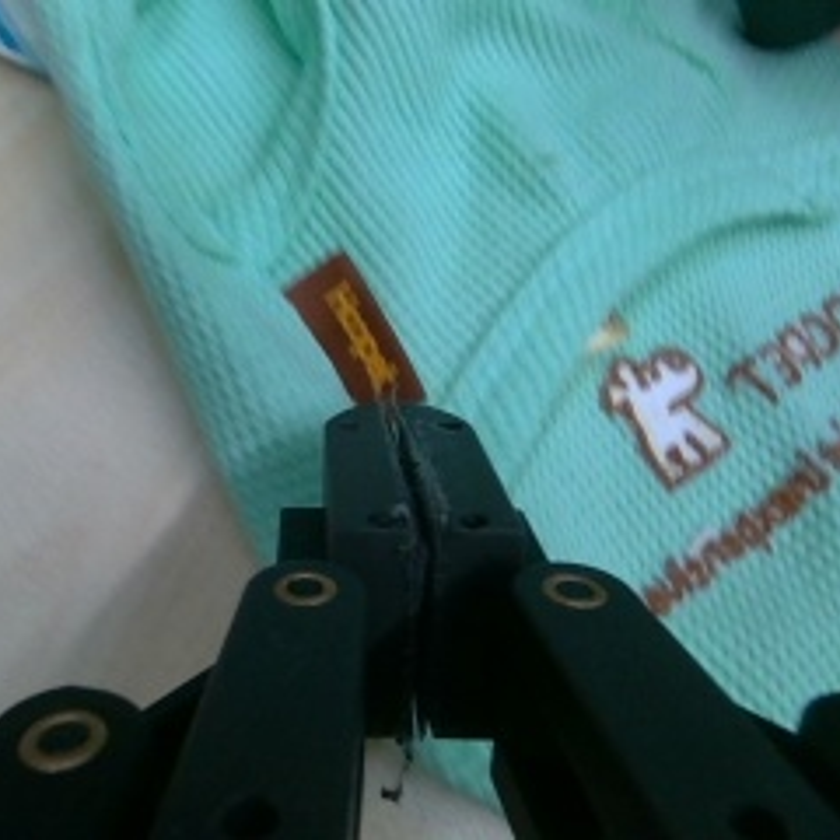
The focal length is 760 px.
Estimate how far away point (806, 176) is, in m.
0.15
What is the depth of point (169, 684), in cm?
11.3
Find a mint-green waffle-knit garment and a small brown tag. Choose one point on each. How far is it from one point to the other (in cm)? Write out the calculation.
Mint-green waffle-knit garment: at (565, 166), depth ≈ 13.8 cm
Small brown tag: at (334, 299), depth ≈ 11.7 cm
Gap in the image plane ≈ 5.0 cm
Depth gap = 13.8 - 11.7 = 2.1 cm
Total distance = √(gap in the image plane² + depth gap²) = √(5.0² + 2.1²) = 5.4 cm
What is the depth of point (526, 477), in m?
0.11
